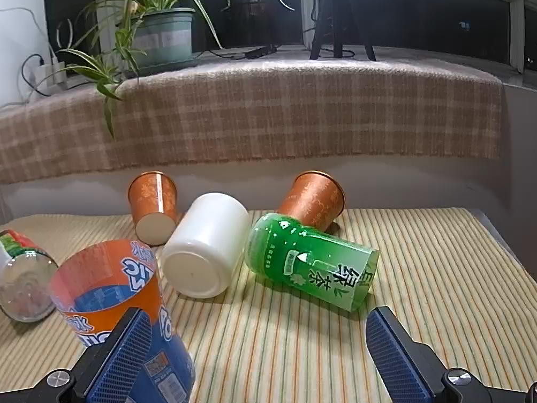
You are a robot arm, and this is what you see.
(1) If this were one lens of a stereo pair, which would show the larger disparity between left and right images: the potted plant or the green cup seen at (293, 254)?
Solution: the green cup
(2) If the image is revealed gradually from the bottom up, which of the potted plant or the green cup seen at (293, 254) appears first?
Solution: the green cup
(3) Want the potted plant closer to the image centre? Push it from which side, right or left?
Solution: left
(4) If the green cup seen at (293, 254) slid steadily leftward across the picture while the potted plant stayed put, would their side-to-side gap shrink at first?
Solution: yes
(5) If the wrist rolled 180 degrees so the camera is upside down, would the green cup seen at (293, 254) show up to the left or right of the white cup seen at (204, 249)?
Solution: left
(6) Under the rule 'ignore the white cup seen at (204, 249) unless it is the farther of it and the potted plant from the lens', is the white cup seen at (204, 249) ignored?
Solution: yes
